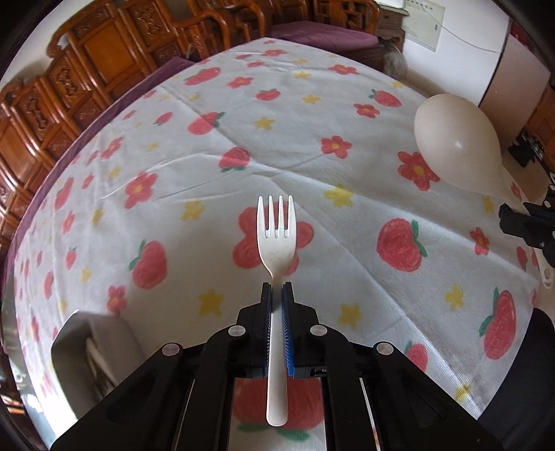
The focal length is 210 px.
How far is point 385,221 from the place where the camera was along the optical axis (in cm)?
17.4

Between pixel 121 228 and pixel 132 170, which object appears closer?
pixel 121 228

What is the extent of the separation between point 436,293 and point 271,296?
148 millimetres

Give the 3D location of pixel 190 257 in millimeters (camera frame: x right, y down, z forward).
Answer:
(-78, 19, 182)

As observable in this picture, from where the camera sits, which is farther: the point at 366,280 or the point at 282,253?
the point at 366,280

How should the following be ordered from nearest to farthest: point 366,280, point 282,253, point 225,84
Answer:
point 282,253 → point 366,280 → point 225,84

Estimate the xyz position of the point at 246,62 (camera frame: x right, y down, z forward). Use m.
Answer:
(-0.062, -0.355, 0.326)

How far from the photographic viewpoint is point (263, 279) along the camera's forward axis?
0.168 m

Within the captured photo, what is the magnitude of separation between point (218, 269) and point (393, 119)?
0.919ft

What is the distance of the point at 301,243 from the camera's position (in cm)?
17.6

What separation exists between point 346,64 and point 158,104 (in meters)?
0.368

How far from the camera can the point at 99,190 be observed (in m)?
0.239

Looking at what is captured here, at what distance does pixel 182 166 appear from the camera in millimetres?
226

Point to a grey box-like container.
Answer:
(94, 343)

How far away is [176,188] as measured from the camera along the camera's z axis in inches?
8.43

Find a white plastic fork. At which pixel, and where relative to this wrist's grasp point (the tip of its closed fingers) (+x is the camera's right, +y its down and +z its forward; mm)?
(276,243), offset (0, -30, 3)

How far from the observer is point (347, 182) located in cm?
19.3

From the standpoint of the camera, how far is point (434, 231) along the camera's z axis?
16.5cm

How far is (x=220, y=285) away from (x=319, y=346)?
0.383 ft

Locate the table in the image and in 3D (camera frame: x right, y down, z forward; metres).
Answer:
(312,115), at (0.045, -0.152, 0.235)
